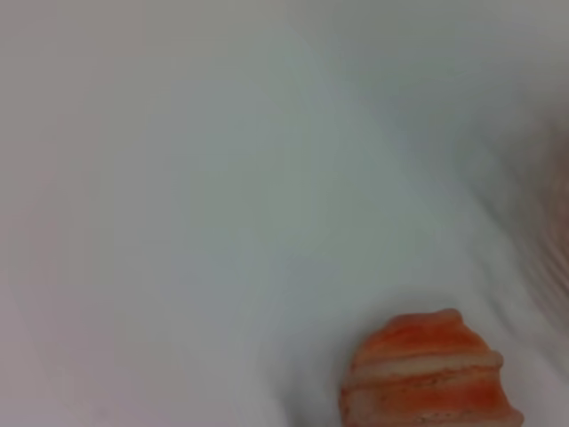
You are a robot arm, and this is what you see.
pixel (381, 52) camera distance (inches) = 11.4
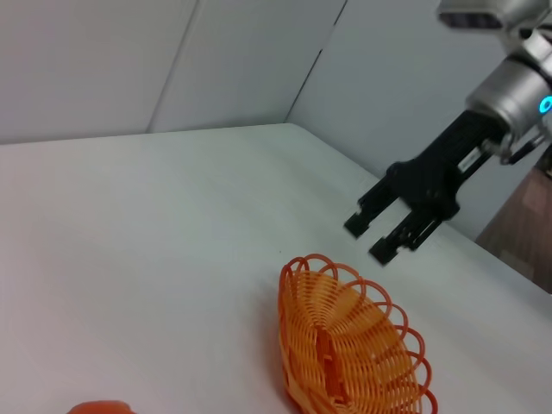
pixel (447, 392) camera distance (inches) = 18.2
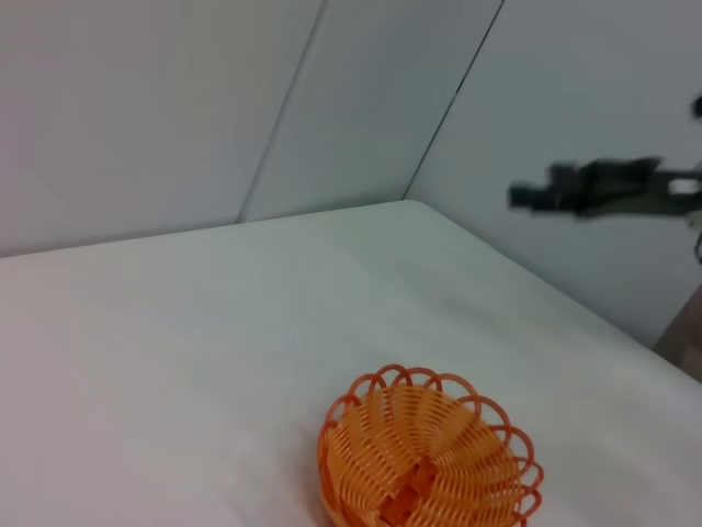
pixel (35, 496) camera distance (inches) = 12.4
